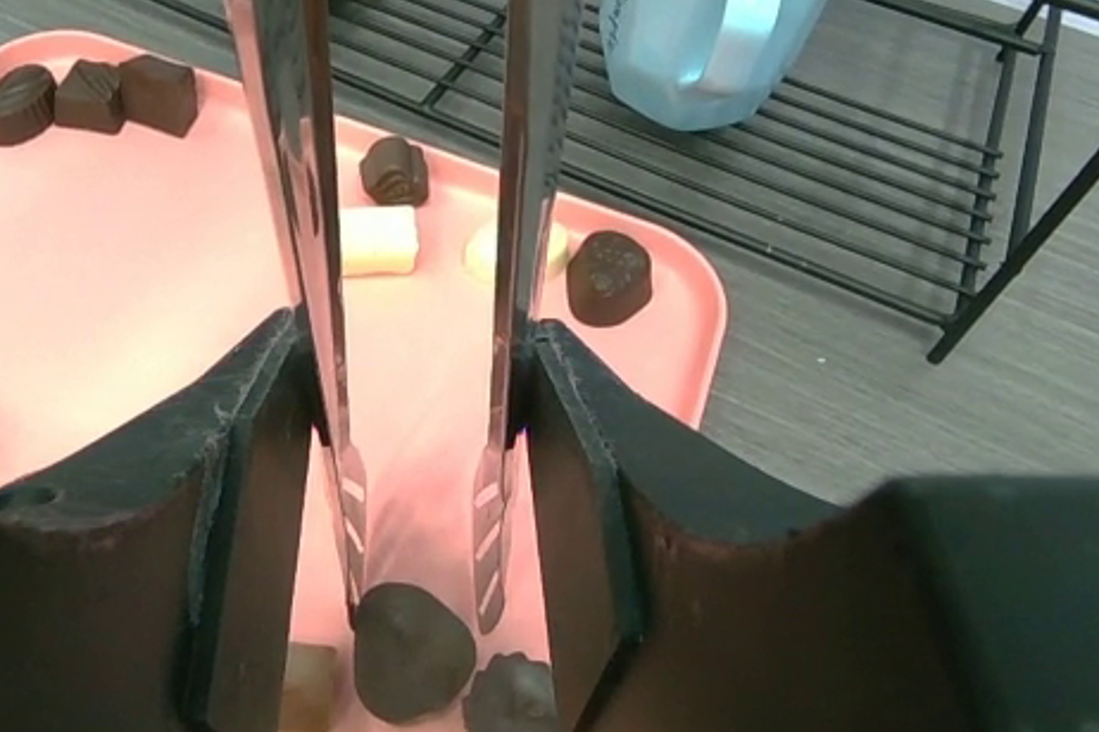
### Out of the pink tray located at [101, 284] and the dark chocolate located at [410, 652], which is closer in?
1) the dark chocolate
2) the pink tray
1

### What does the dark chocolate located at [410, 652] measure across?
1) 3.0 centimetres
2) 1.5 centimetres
1

